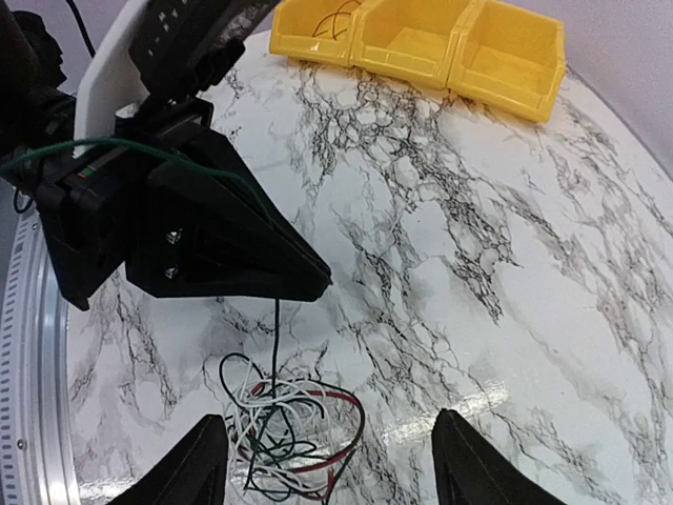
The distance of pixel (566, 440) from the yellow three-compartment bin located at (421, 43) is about 50 centimetres.
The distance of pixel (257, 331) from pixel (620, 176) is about 41 centimetres.
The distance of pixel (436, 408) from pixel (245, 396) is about 14 centimetres.
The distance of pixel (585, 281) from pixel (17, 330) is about 58 centimetres.
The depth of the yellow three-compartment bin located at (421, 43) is 45 centimetres.
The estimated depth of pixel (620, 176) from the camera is 31 centimetres.
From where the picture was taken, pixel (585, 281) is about 26 centimetres away.
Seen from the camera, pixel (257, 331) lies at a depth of 28 centimetres.
